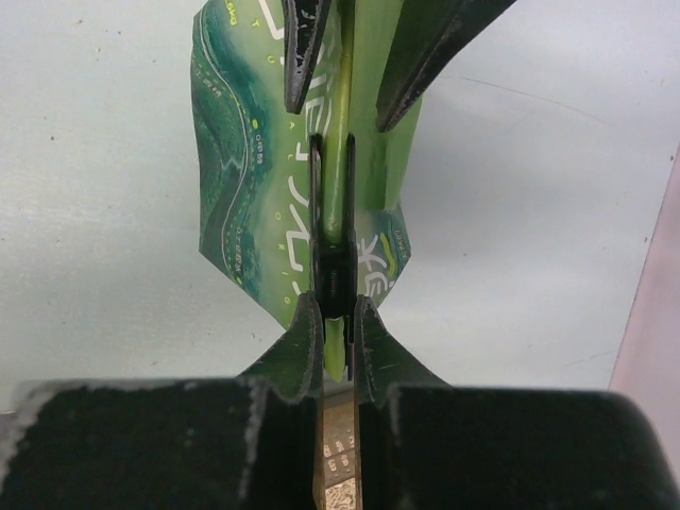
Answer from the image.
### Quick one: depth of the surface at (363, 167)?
about 0.186 m

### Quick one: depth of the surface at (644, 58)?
about 0.417 m

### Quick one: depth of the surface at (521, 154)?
about 0.395 m

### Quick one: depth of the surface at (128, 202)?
about 0.307 m

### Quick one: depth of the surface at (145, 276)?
about 0.320 m

